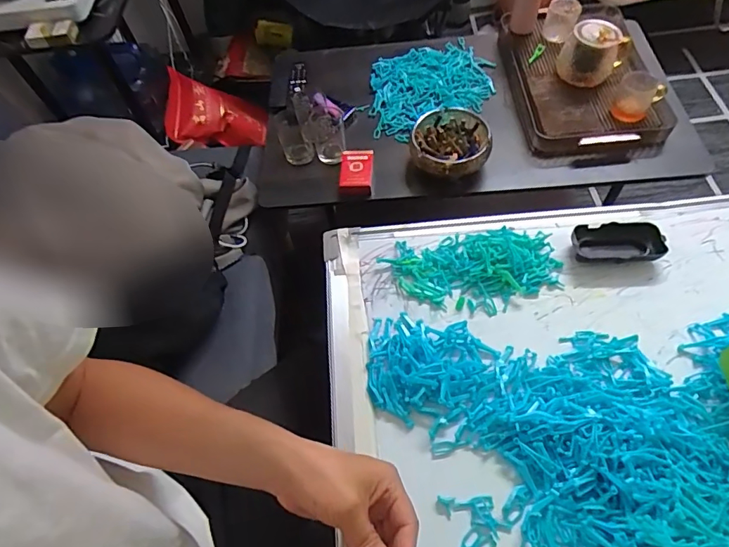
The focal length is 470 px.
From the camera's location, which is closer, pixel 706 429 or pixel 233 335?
pixel 706 429

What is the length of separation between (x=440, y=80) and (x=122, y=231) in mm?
705

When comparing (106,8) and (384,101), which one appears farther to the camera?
(106,8)

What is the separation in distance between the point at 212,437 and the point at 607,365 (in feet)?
1.397

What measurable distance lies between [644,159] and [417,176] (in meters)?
0.403

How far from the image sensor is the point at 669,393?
50.9cm

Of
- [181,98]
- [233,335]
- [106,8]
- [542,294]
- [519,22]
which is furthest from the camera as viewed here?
[181,98]

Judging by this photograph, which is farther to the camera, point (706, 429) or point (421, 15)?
point (421, 15)

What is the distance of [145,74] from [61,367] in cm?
118.5

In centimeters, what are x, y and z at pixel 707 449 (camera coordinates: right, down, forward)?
(33.9, 17.4, 46.7)

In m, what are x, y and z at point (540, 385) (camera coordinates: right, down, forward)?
(0.194, 0.124, 0.521)

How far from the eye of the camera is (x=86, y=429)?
16.61 inches

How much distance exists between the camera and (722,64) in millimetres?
1548

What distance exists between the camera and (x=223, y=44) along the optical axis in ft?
5.783

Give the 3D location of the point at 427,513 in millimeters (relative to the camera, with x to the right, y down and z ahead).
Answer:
(62, 238, 469)

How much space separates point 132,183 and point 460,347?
0.712 m

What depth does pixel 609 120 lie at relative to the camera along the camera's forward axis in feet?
2.806

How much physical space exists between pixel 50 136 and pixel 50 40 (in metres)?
0.294

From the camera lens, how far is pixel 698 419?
0.495 meters

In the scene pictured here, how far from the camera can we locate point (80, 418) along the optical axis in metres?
0.420

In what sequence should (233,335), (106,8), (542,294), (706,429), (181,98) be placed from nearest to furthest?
(706,429) → (542,294) → (233,335) → (106,8) → (181,98)

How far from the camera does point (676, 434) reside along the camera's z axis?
0.473m

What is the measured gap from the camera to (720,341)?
20.91 inches
